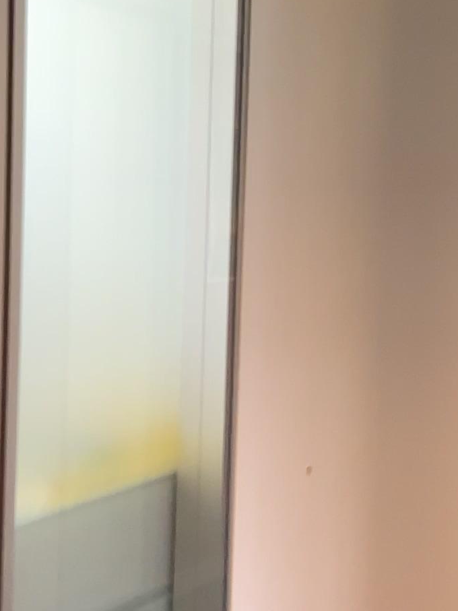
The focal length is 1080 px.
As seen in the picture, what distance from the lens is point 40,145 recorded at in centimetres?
135

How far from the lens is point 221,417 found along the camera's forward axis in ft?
5.30

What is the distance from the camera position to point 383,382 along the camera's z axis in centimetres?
206

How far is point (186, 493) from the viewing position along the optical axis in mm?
1655

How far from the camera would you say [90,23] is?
4.66 ft

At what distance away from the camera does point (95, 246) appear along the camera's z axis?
1.49 meters

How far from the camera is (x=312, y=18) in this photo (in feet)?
5.66

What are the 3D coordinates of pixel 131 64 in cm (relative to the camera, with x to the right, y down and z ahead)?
(-14, -34, 152)

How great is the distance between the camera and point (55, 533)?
4.82ft

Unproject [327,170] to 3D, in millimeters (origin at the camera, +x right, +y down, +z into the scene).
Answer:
(167, -229, 1811)

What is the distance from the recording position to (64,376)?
4.78 feet

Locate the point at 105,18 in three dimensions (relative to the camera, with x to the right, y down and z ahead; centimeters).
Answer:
(-17, -39, 146)

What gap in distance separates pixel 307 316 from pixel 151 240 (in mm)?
330
